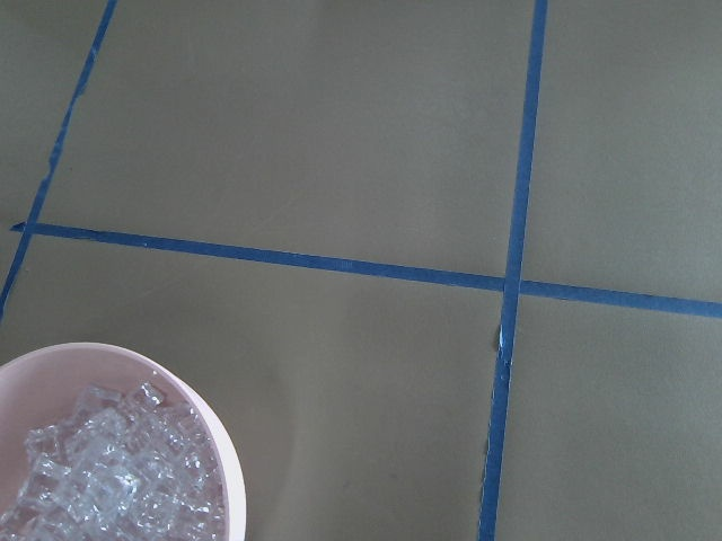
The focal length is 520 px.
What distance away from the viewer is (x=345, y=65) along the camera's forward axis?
44.3cm

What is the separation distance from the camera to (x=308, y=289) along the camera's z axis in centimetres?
39.2

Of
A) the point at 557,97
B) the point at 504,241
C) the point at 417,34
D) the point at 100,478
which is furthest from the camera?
the point at 417,34

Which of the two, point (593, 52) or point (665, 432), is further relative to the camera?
point (593, 52)

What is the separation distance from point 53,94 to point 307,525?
44.3 centimetres

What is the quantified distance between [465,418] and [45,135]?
439 mm

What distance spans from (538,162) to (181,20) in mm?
351

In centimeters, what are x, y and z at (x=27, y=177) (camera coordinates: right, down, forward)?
(-29.9, -8.2, 46.4)

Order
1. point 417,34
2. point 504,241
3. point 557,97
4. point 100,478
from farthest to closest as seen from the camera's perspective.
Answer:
1. point 417,34
2. point 557,97
3. point 504,241
4. point 100,478

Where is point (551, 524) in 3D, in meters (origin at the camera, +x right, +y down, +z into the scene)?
(0.117, 0.159, 0.323)

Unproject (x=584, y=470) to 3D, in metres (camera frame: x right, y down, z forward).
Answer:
(0.140, 0.127, 0.328)

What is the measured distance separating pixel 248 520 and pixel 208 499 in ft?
0.14

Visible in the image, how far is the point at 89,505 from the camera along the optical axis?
0.32 metres

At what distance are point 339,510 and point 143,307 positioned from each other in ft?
0.70

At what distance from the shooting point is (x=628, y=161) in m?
0.38

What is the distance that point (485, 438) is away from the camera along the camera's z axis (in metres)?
0.34

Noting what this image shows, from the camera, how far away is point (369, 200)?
40.4 centimetres

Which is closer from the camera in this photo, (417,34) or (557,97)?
(557,97)

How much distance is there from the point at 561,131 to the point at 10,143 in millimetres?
482

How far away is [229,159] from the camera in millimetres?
435

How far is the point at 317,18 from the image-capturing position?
18.18 inches

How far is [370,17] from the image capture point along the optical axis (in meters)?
0.45

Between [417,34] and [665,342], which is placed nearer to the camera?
[665,342]
